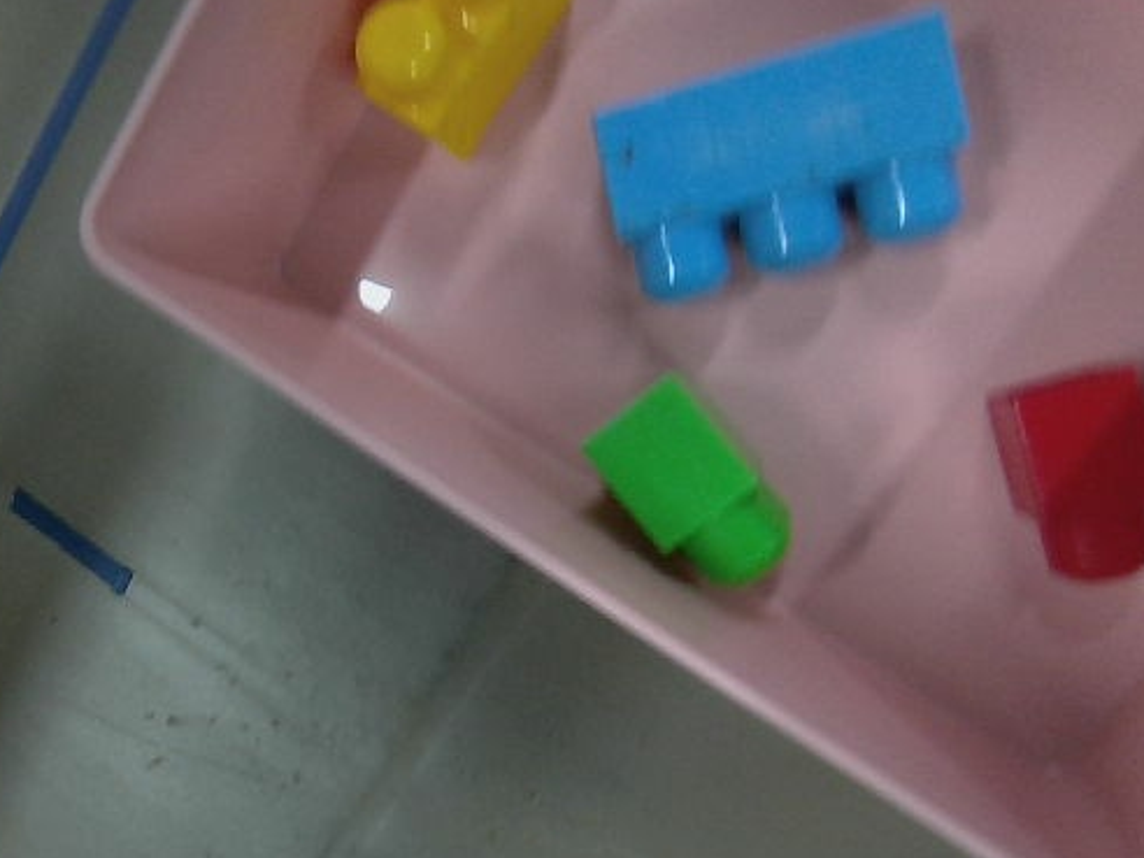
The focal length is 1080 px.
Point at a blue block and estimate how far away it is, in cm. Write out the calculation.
Pixel: (761, 147)
Opposite edges: (764, 63), (818, 263)
Span in the image = √((818 - 764)² + (263 - 63)²) = 207 px
Real span ≈ 5.6 cm
Distance = focal length × real span / span in the image = 1080 × 5.6 / 207 = 29.2 cm
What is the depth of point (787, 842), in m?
0.35
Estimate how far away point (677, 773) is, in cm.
36.2
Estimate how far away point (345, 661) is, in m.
0.39
